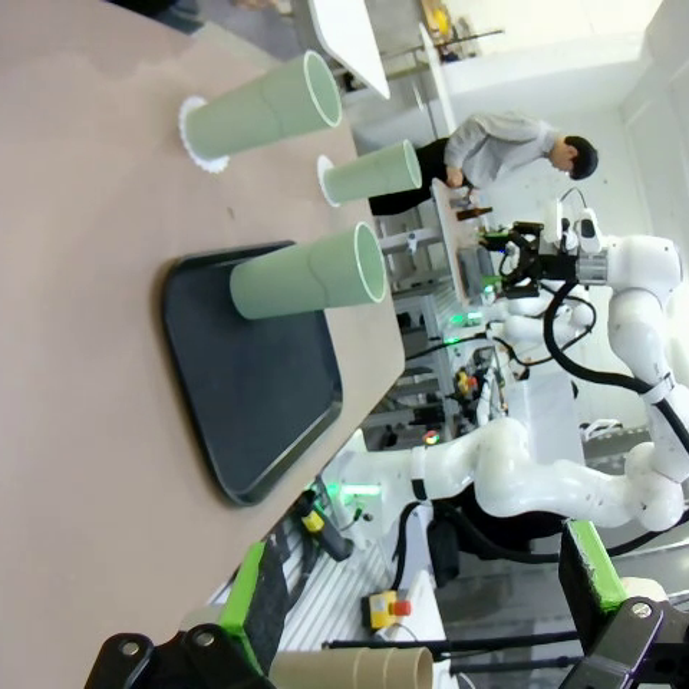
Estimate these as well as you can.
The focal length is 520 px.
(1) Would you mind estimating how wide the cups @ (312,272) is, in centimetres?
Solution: 7.3 centimetres
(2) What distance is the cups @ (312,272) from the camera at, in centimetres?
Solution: 52.2 centimetres
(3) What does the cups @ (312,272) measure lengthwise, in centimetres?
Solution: 17.6 centimetres
